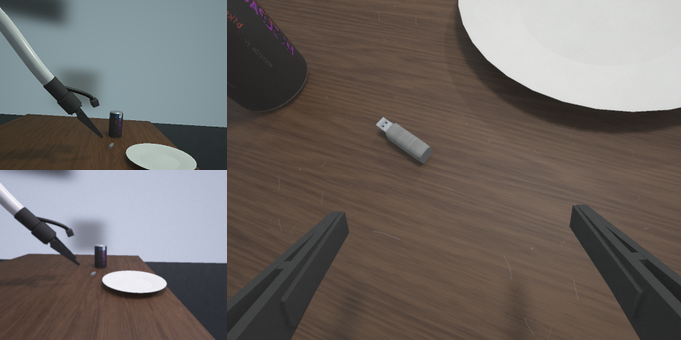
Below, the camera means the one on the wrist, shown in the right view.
I need to line up with the plug. How far sideways? 3 cm to the left
The plug: how far in front of the fingers, along the direction the hand points? Approx. 10 cm
